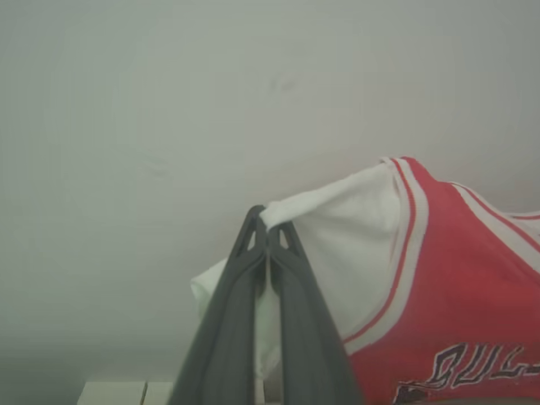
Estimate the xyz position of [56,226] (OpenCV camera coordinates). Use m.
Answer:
(-0.196, 0.022, 0.254)

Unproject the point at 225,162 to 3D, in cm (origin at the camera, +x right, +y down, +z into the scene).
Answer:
(-4.6, -4.0, 28.1)

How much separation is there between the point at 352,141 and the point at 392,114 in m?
0.045

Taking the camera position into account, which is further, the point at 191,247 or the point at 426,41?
the point at 191,247

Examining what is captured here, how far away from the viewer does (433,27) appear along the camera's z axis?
229mm

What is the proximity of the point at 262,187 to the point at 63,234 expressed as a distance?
0.634 ft

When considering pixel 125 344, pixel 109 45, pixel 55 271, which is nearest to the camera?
pixel 109 45

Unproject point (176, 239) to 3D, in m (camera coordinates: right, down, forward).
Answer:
(-0.106, 0.042, 0.317)

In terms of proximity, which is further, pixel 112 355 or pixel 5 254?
pixel 112 355

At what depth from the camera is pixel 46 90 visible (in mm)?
248

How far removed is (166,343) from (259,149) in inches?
10.28

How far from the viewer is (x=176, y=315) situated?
345 mm

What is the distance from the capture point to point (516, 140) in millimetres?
274

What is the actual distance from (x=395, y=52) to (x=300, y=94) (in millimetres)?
93

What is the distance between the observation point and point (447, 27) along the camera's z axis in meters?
0.229

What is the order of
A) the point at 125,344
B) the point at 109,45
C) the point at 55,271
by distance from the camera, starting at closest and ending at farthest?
the point at 109,45 < the point at 55,271 < the point at 125,344

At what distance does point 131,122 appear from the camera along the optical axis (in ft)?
0.861

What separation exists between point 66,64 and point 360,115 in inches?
10.68

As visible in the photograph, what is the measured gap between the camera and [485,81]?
248 mm

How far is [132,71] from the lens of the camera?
0.243m

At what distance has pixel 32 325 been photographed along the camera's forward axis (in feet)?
0.995

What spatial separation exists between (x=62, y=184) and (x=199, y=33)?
0.187 metres
